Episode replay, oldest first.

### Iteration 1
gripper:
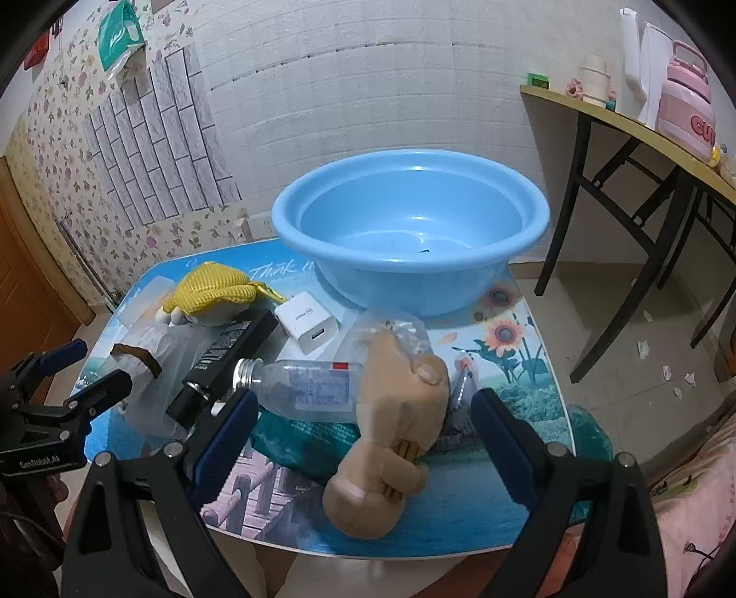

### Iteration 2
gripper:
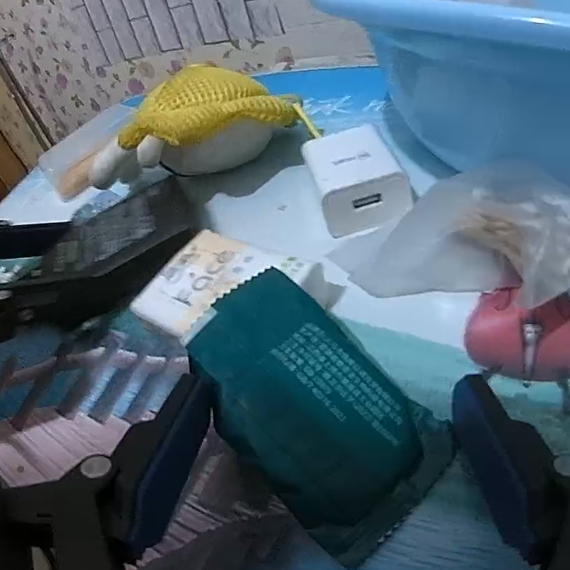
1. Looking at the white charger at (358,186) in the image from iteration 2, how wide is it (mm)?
34 millimeters.
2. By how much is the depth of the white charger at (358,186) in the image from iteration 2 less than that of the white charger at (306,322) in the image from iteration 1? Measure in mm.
58 millimeters.
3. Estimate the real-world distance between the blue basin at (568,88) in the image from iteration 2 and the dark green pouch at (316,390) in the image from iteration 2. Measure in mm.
115 millimeters.
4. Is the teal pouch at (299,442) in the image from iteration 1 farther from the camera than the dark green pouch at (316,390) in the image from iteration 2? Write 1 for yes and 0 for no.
1
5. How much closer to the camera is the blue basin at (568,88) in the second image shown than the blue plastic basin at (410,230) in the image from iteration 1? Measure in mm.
237 millimeters.
